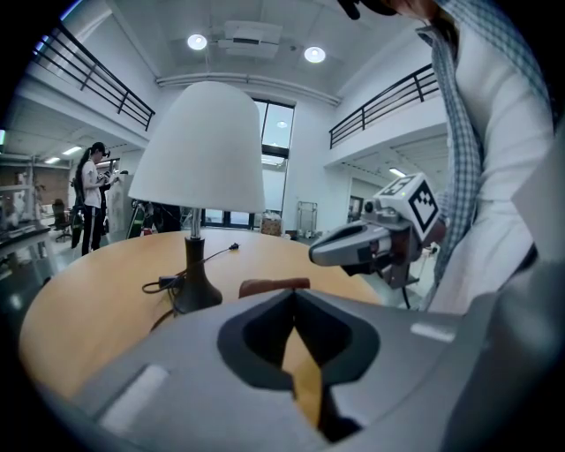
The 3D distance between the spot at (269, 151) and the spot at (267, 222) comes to 7.2 ft.
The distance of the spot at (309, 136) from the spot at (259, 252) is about 13.9 ft.
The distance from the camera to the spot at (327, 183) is 13.0 ft.
